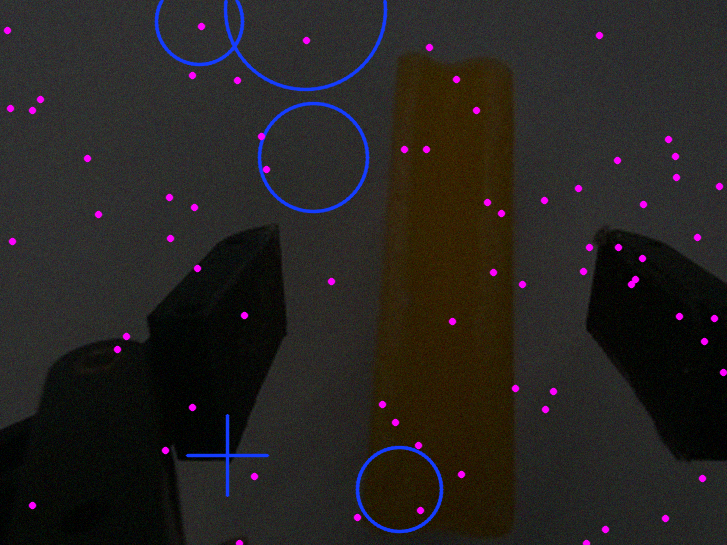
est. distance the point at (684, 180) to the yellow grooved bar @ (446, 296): 14 centimeters.
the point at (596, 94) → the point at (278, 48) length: 13 centimeters.
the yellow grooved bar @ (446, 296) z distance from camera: 10 centimeters.
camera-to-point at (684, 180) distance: 18 centimeters.
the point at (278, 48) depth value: 20 centimeters.
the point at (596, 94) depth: 19 centimeters.
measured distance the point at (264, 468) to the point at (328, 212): 9 centimeters.
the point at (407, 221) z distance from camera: 11 centimeters.
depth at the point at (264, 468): 16 centimeters.
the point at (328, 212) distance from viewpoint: 18 centimeters.
